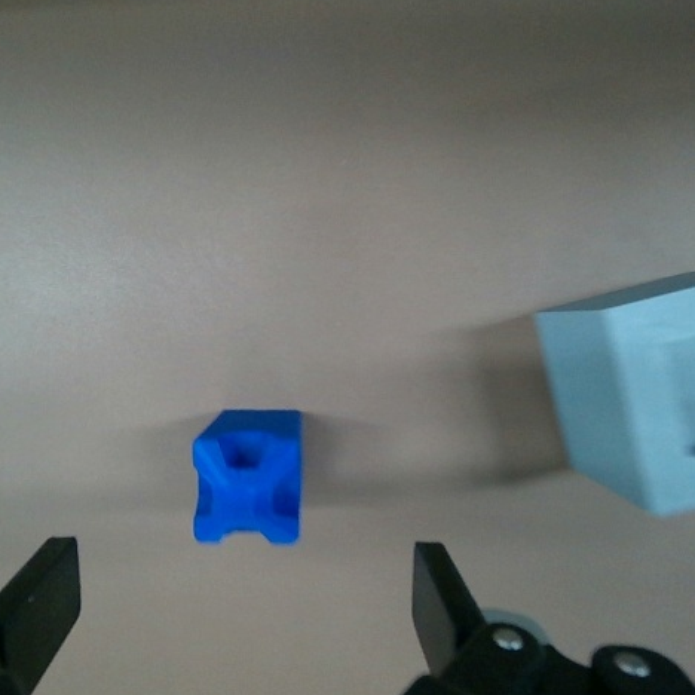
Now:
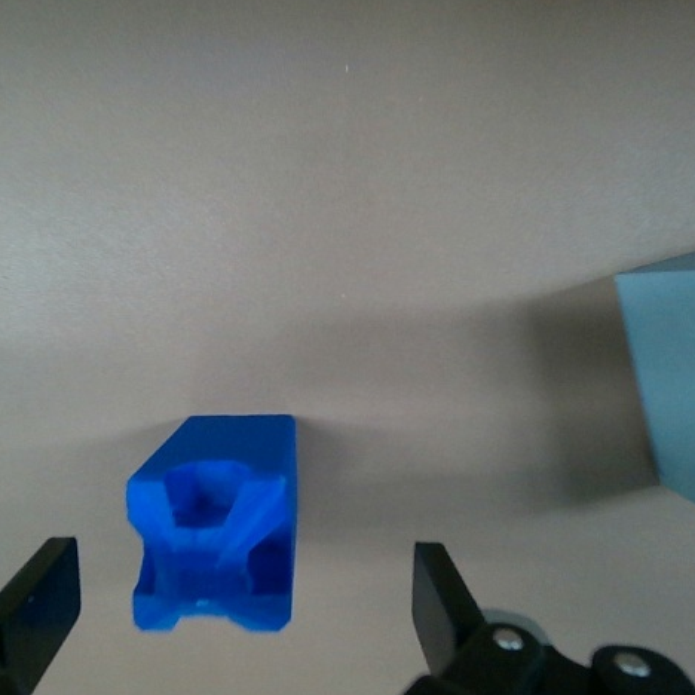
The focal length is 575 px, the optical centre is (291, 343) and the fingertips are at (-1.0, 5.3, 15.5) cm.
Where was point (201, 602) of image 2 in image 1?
[241, 521]
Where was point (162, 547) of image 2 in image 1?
[216, 483]
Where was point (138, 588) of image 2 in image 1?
[198, 512]
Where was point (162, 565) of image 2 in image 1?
[216, 495]
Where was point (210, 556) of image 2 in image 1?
[247, 490]
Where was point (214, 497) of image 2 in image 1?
[248, 456]
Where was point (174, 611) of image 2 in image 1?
[223, 527]
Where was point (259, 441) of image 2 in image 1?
[278, 421]
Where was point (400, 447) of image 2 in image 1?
[377, 435]
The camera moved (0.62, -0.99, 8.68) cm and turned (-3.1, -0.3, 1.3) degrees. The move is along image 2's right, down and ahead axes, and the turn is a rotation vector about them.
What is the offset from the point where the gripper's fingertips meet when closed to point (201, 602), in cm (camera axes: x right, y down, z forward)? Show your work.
Same point in image 1: (241, 521)
Lens distortion: small
Corrected for the turn = (241, 521) rotated by (3.1, 0.3, -1.3) degrees = (248, 488)
Shift in y = 488 - 602 = -114 px
Pixels from centre = 488 - 343 = 145 px
Depth = (focal length · move down - pixels from centre · move ahead) / shift = (575 · (-0.99) - 145 · 8.68) / (-114) = (-569.25 - 1258.6) / (-114) = -1827.85 / (-114) = 16.0 cm
Right of the camera = (x - centre x) · depth / focal length = (201 - 291) · 16.0 / 575 = -2.5 cm
Down from the camera = (y - centre y) · depth / focal length = (602 - 343) · 16.0 / 575 = 7.2 cm
From the fingertips = (right, down, depth) - fingertips = (-2.5, 7.2, 16.0) - (-1.0, 5.3, 15.5) = (-1.5, 1.9, 0.5) cm
If I closed now, would that point be between the fingertips? no
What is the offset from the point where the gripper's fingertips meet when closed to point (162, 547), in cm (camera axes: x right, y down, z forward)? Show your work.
Same point in image 1: (216, 483)
Lens distortion: small
Corrected for the turn = (216, 483) rotated by (3.1, 0.3, -1.3) degrees = (223, 452)
Shift in y = 452 - 547 = -95 px
Pixels from centre = 452 - 343 = 109 px
Depth = (focal length · move down - pixels from centre · move ahead) / shift = (575 · (-0.99) - 109 · 8.68) / (-95) = (-569.25 - 946.12) / (-95) = -1515.37 / (-95) = 16.0 cm
Right of the camera = (x - centre x) · depth / focal length = (162 - 291) · 16.0 / 575 = -3.6 cm
Down from the camera = (y - centre y) · depth / focal length = (547 - 343) · 16.0 / 575 = 5.7 cm
From the fingertips = (right, down, depth) - fingertips = (-3.6, 5.7, 16.0) - (-1.0, 5.3, 15.5) = (-2.6, 0.4, 0.5) cm
If I closed now, would that point be between the fingertips? maybe
